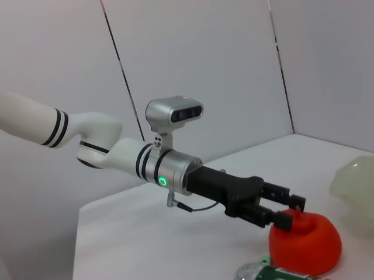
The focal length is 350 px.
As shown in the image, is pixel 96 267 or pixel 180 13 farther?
pixel 180 13

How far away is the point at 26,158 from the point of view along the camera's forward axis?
32.97 inches

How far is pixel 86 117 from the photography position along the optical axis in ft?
1.850

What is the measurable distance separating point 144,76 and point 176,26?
14.3 centimetres

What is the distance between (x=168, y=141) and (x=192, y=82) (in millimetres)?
415

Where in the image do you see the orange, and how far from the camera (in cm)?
(307, 241), 40.0 cm

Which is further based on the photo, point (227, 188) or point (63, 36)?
point (63, 36)

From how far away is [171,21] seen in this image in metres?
0.861

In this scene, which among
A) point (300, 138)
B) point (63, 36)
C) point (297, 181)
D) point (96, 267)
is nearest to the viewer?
point (96, 267)

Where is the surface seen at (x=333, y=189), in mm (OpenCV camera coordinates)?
(209, 72, 524)

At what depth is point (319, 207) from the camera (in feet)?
1.833

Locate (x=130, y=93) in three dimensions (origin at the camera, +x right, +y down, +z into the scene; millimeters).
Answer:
(-149, -116, 873)

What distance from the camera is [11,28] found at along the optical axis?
785 millimetres

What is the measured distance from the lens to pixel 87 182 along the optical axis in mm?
883

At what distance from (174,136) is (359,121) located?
0.431 m

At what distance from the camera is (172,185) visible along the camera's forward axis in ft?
1.633

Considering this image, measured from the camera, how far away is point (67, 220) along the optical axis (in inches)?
34.81

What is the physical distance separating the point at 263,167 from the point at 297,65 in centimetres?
27.5
